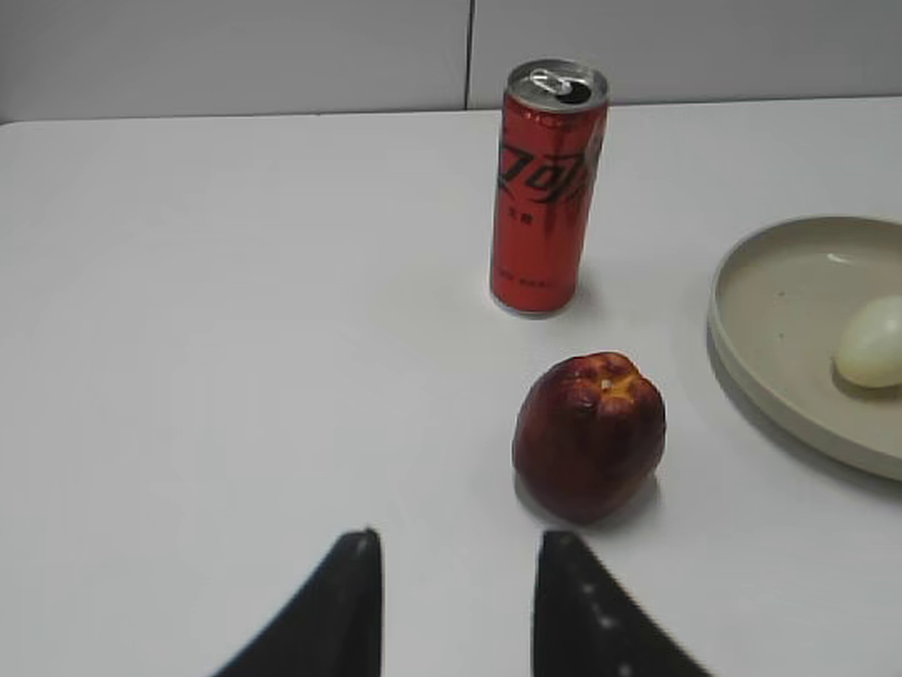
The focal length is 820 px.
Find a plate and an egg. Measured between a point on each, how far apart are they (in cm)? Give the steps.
Plate: at (759, 359), depth: about 44.6 cm
Egg: at (886, 341), depth: about 41.2 cm
Difference in the image plane: about 5.0 cm
Depth difference = 44.6 - 41.2 = 3.4 cm
Straight-line distance = sqrt(difference in the image plane^2 + depth difference^2) = sqrt(5.0^2 + 3.4^2) = 6.0 cm
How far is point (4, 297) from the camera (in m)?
0.49
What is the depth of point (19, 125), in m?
0.64
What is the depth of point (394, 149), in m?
0.61
